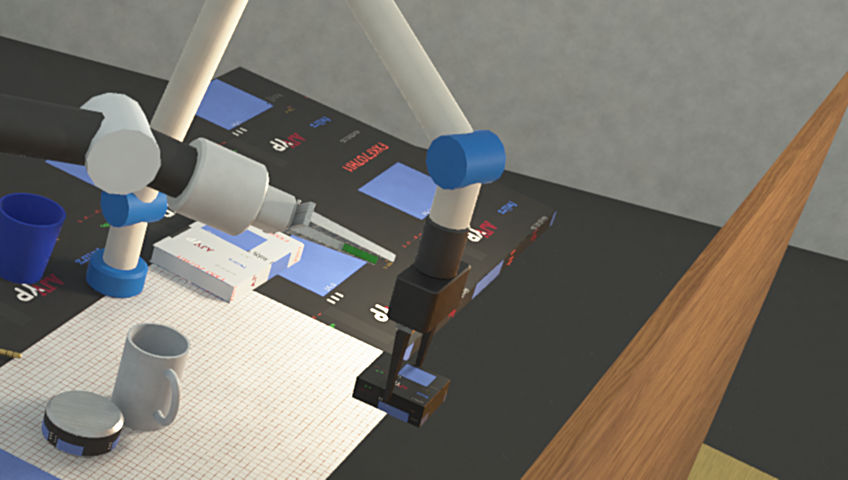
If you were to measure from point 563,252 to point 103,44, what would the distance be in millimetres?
1446

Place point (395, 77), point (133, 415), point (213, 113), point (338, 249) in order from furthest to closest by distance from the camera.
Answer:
1. point (213, 113)
2. point (133, 415)
3. point (395, 77)
4. point (338, 249)

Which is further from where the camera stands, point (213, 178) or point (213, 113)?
point (213, 113)

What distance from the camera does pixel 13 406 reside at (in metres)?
2.008

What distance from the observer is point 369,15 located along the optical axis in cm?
190.0

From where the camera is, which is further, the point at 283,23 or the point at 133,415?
the point at 283,23

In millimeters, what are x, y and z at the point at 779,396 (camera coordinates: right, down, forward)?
(904, 398, 4613)

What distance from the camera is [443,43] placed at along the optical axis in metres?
5.203

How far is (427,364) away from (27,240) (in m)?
2.121

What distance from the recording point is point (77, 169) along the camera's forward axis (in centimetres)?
254.8

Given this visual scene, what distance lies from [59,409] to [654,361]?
65.4cm

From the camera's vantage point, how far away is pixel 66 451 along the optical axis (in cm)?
195.2

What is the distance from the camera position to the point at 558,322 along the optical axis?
4.621 meters

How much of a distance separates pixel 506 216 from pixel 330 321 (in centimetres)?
53.2

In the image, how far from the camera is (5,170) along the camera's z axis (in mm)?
4484

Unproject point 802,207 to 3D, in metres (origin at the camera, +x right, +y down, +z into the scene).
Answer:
(0.568, -0.049, 2.721)

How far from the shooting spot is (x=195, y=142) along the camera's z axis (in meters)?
1.687
